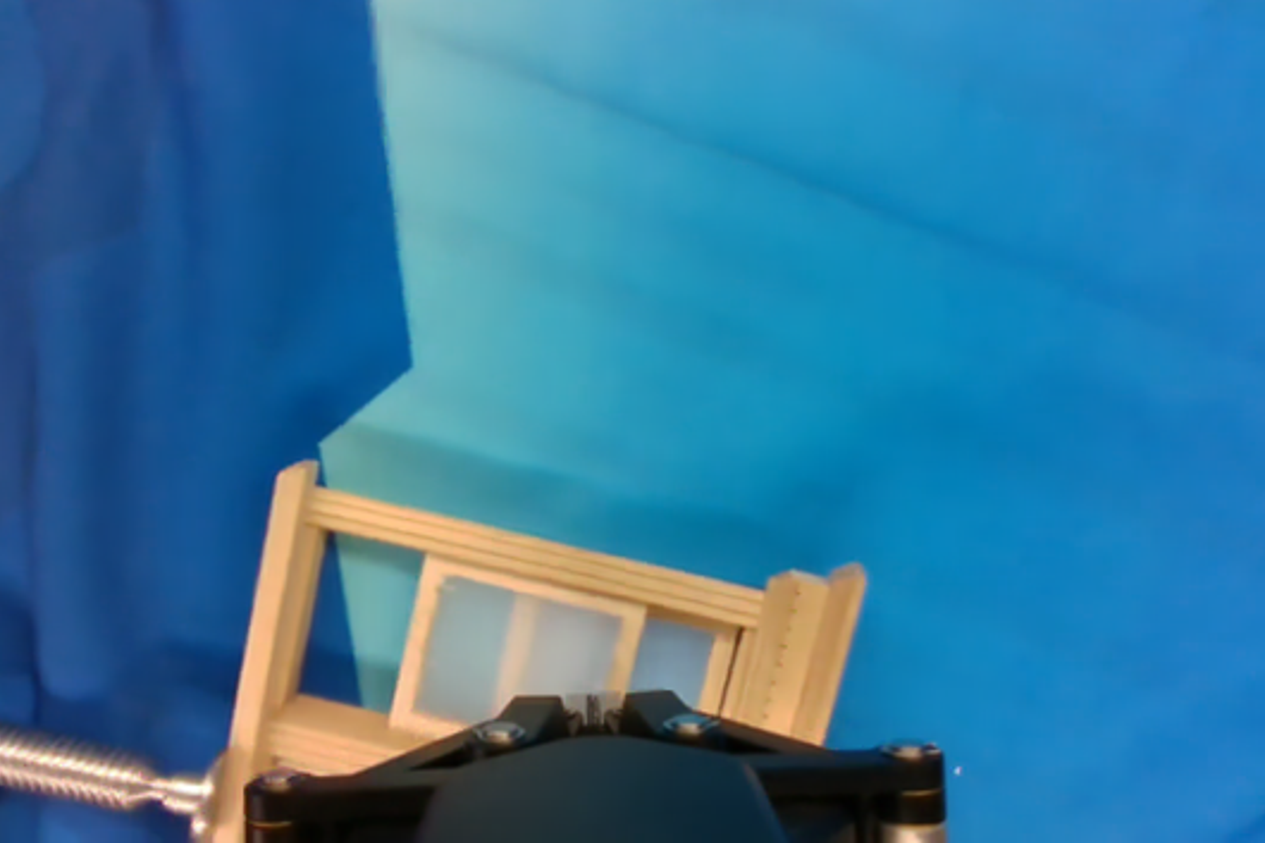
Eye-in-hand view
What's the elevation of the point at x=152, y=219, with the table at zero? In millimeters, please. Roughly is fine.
The point at x=152, y=219 is 0 mm above the table.
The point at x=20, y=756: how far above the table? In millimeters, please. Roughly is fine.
Measured up from the table, the point at x=20, y=756 is at 29 mm.
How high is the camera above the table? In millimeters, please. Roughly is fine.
The lens's height over the table is 271 mm.
